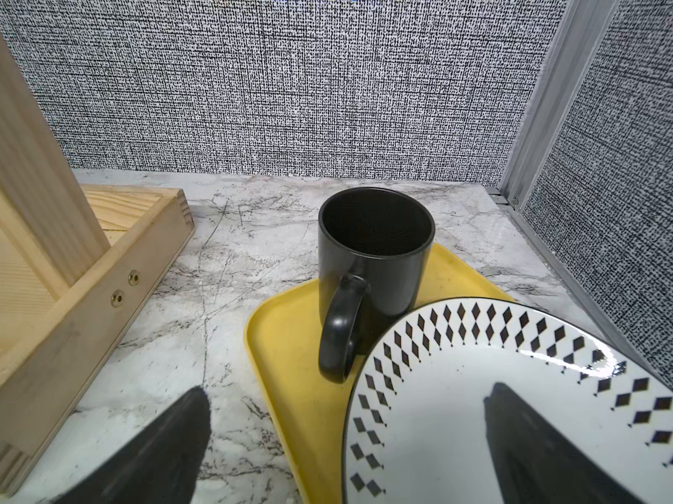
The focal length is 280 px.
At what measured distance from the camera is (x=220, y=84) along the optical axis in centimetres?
39.7

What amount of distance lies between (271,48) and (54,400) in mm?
391

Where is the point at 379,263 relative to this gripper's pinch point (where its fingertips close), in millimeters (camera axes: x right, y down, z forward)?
(21, -42, 65)

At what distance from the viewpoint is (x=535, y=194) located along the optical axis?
1.396 feet

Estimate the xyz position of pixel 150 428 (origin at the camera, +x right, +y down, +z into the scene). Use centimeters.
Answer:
(-5.1, 4.5, 8.1)

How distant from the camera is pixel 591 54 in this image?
1.093ft

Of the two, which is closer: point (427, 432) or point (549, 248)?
point (427, 432)

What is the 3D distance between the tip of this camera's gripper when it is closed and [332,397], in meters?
0.107

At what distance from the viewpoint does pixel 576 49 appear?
0.332m

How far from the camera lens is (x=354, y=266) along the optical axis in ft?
0.543

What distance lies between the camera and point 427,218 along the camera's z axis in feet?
0.623

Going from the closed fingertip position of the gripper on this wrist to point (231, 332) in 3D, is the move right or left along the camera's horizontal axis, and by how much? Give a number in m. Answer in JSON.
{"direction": "left", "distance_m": 0.090}

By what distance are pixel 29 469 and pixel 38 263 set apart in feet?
0.356

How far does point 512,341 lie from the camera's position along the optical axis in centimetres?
20.7

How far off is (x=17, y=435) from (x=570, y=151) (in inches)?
23.04

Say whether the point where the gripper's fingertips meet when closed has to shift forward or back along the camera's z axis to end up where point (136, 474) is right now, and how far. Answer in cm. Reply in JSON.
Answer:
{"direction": "back", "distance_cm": 3.0}

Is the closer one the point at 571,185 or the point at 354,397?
the point at 354,397

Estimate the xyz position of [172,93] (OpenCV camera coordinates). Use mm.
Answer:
(-234, -212, 409)

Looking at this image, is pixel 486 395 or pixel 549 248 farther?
pixel 549 248

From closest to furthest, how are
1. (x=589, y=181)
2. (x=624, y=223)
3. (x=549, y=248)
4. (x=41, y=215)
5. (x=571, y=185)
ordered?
(x=41, y=215)
(x=624, y=223)
(x=589, y=181)
(x=571, y=185)
(x=549, y=248)

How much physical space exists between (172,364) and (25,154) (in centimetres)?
14.8

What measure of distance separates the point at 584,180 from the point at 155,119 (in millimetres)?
612

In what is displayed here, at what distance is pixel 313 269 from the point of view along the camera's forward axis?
29.9 cm

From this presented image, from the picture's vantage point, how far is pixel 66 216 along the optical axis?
19.2 centimetres

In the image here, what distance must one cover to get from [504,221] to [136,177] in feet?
1.819

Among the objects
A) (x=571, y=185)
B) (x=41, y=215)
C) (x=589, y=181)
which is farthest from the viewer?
(x=571, y=185)

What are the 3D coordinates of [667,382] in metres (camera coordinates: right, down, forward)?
(0.322, 0.118, 0.265)
